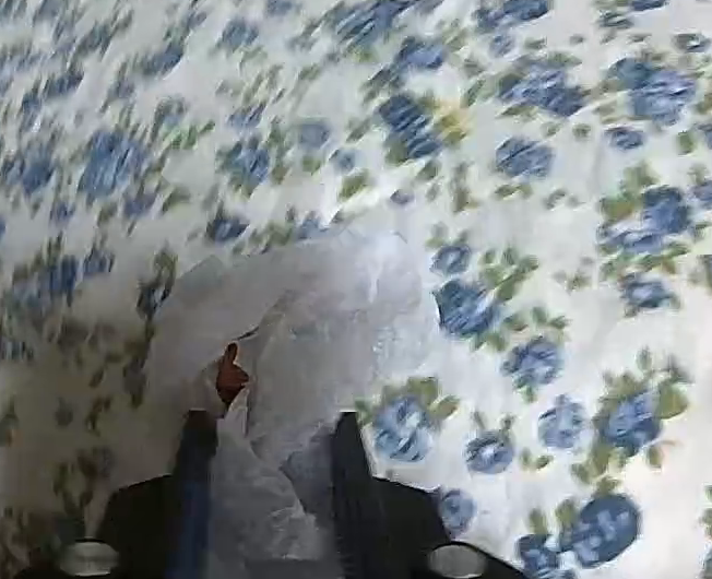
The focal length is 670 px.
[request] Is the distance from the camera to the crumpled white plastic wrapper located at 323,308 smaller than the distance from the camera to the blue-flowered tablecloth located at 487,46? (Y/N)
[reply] Y
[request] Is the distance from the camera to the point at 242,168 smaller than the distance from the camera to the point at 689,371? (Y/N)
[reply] N
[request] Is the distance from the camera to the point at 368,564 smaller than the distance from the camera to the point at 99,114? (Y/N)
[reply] Y
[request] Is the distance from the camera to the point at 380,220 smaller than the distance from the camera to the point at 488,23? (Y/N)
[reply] Y
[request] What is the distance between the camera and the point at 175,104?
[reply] Roughly 8.1 inches from the viewpoint.
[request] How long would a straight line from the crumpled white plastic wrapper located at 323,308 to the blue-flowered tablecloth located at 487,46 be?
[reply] That's roughly 4.5 inches.
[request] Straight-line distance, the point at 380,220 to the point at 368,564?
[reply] That's roughly 4.1 inches.
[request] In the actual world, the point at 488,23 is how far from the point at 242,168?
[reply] roughly 3.6 inches
